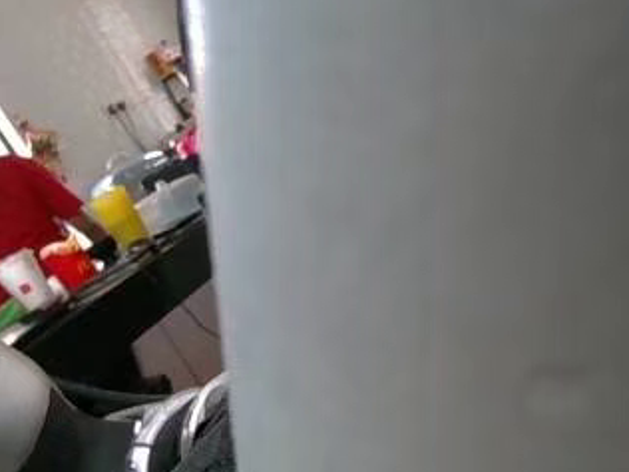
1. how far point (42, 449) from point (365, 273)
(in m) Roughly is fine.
0.29
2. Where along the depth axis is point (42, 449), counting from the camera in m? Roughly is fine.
0.30
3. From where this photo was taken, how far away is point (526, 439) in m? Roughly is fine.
0.04
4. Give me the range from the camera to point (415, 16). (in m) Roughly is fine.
0.04
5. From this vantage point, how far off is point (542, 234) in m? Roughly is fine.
0.04
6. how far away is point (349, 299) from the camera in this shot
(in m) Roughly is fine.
0.05
